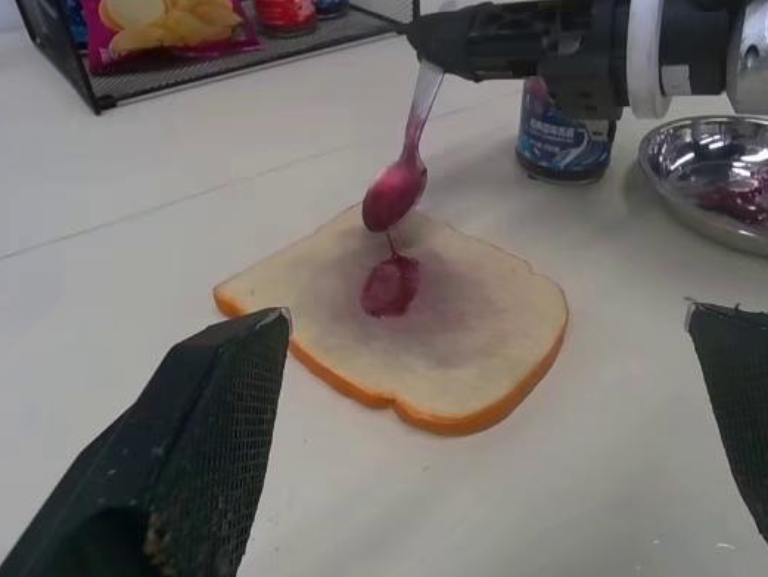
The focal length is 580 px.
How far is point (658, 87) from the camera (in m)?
0.225
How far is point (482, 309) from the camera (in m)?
0.248
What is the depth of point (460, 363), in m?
0.224
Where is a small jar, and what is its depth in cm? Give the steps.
Pixel: (562, 142)
Edge pixels: (520, 126), (613, 141)
Size in the image = sqrt((613 - 520)**2 + (141 - 126)**2) = 94 px
True size ~ 5.4 cm
Depth = focal length * true size / size in the image = 580 * 5.4 / 94 = 33.3 cm
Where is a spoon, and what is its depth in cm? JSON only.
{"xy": [410, 154], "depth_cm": 27.5}
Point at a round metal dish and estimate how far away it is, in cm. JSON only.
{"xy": [667, 171], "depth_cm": 34.2}
